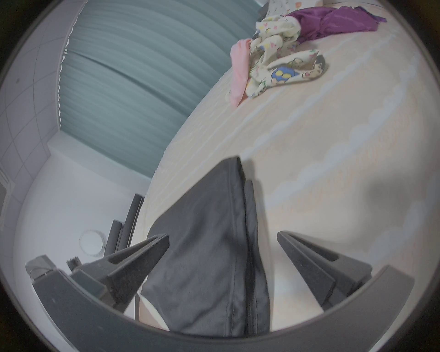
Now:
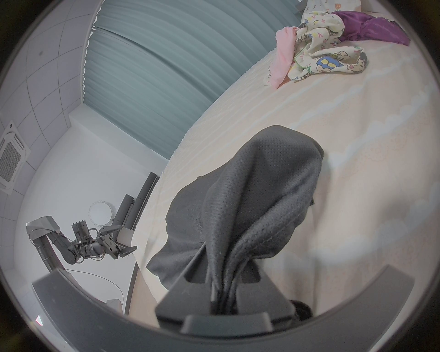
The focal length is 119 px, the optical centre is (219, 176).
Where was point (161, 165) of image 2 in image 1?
[145, 185]
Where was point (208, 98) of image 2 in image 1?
[182, 114]
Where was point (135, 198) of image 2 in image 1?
[123, 223]
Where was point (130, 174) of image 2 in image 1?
[115, 199]
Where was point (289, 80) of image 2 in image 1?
[247, 96]
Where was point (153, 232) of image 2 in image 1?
hidden
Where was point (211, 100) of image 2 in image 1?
[185, 116]
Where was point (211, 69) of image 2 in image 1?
[182, 85]
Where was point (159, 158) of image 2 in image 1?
[142, 178]
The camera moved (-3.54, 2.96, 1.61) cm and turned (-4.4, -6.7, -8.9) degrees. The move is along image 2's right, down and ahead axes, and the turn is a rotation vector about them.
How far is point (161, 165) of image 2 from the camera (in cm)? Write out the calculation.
In image 1: (145, 185)
Lens distortion: too large to triangulate
Estimated depth ≈ 243.4 cm
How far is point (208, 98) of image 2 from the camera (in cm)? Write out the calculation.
In image 1: (182, 114)
Lens distortion: too large to triangulate
Estimated depth ≈ 139.5 cm
